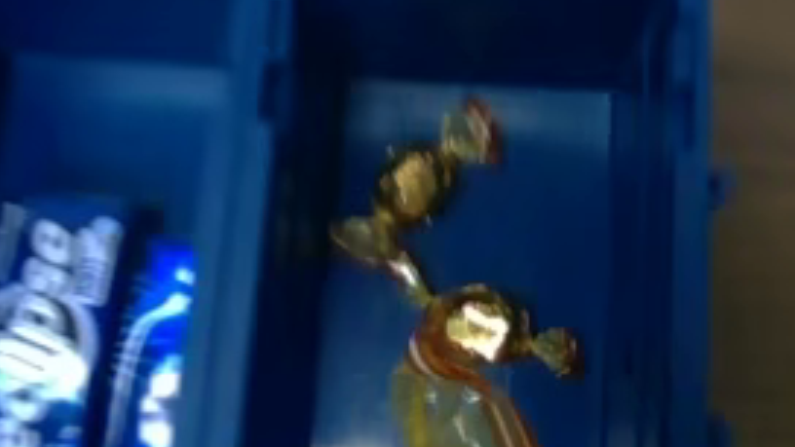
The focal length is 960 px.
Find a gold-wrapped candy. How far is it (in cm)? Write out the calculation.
Position in the image: (416, 182)
Edge pixels: (377, 267), (487, 105)
Apparent size = sqrt((487 - 377)**2 + (267 - 105)**2) = 196 px
Real size ~ 5.7 cm
Depth = focal length * real size / apparent size = 960 * 5.7 / 196 = 27.9 cm
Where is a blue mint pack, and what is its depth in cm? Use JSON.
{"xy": [45, 296], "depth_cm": 25.3}
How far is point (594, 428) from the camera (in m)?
0.26
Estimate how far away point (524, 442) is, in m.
0.09
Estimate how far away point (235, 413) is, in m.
0.19
